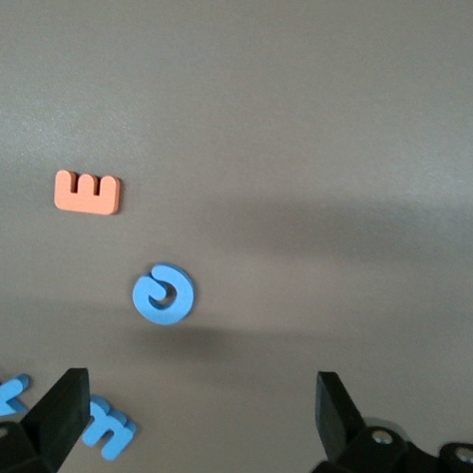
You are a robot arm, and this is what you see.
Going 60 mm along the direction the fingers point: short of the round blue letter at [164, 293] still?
nope
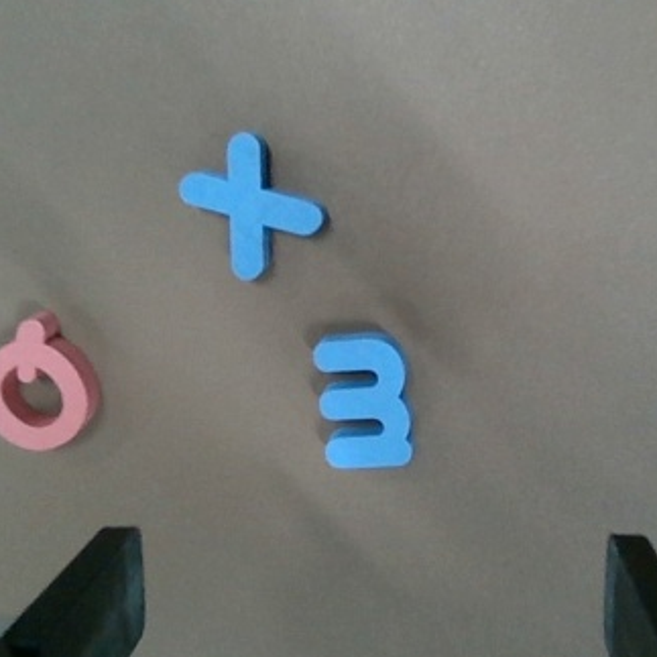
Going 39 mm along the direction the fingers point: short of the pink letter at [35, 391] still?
yep
